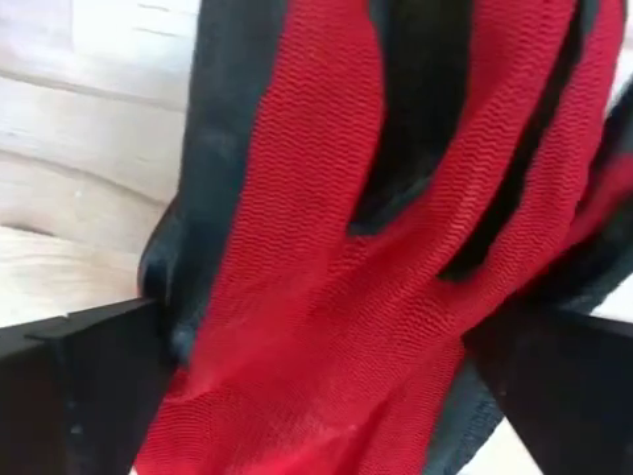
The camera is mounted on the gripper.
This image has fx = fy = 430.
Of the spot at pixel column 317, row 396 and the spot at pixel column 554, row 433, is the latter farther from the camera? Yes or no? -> No.
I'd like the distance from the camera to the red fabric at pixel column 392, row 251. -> ~3.5 inches.
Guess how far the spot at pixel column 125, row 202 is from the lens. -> ~3.4 inches.
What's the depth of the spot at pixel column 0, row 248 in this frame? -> ~3.5 inches.
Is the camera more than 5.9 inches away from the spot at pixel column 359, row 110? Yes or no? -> No.
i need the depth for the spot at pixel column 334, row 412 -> ~3.9 inches.
